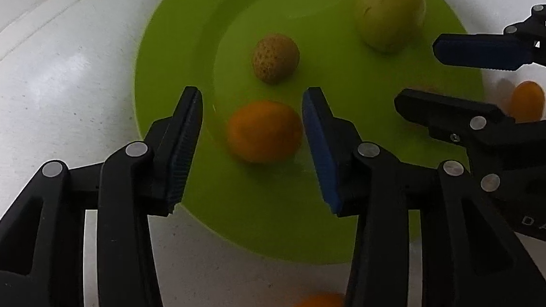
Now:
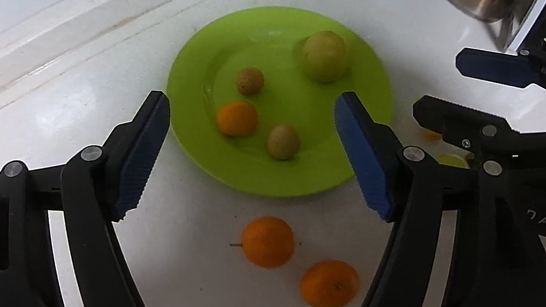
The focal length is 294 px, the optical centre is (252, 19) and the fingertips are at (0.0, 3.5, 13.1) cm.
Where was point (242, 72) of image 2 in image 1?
[262, 45]
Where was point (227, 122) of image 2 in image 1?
[244, 137]
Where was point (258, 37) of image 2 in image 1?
out of view
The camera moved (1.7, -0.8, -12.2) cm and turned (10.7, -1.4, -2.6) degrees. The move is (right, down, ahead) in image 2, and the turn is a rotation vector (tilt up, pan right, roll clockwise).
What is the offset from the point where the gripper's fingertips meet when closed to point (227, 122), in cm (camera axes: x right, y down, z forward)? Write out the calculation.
Match in image 1: (244, 137)
Lens distortion: small
Corrected for the turn = (244, 137) rotated by (-10.7, 1.4, 2.6) degrees = (244, 206)
Disparity in y = 206 − 122 = 84 px
Pixels from centre = 206 − 19 = 187 px
Depth = (focal length × move down − pixels from centre × move ahead) / disparity = (294 × (-0.8) − 187 × (-12.2)) / 84 = (-235.2 − (-2281.4)) / 84 = 2046.2 / 84 = 24.4 cm
Right of the camera ≈ -2.2 cm
Down from the camera ≈ 9.0 cm
Offset = (right, down, depth) − fingertips = (-2.2, 9.0, 24.4) − (0.0, 3.5, 13.1) = (-2.2, 5.5, 11.3) cm
Is that point where the fingertips would close? no
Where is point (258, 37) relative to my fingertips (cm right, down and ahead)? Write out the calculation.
Match in image 1: out of view, so can't triangulate
Depth ≈ 33.9 cm
Right of the camera = (x − centre x) × depth / focal length = (258 − 252) × 33.9 / 294 = 0.7 cm
Down from the camera = (y − centre y) × depth / focal length = (37 − 19) × 33.9 / 294 = 2.1 cm
Offset = (right, down, depth) − fingertips = (0.7, 2.1, 33.9) − (0.0, 3.5, 13.1) = (0.7, -1.4, 20.8) cm
Is that point where the fingertips would close? no
